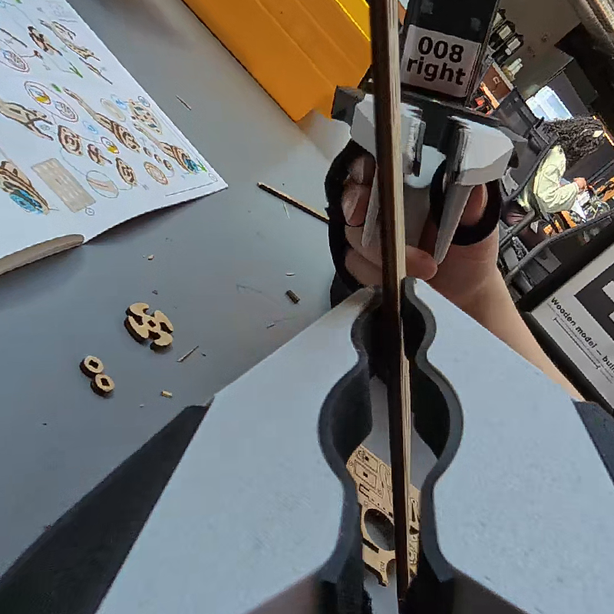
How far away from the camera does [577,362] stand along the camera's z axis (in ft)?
2.933

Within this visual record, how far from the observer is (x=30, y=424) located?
20.5 cm

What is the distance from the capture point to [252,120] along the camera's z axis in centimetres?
51.9

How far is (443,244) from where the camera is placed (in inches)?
9.69

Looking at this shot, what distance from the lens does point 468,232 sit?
31.6 centimetres
